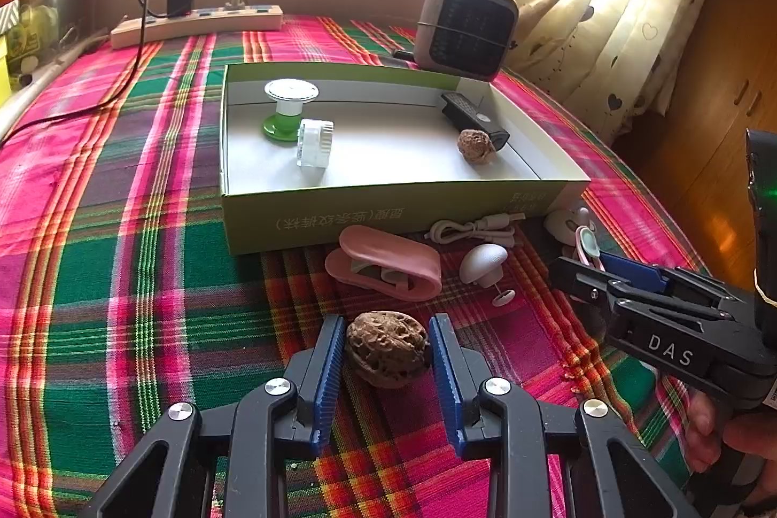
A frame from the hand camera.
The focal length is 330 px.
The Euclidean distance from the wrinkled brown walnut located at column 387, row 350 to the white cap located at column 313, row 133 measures 12.0 cm.
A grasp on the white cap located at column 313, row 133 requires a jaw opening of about 1.8 cm.
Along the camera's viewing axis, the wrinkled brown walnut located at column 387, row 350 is 10.1 cm out.
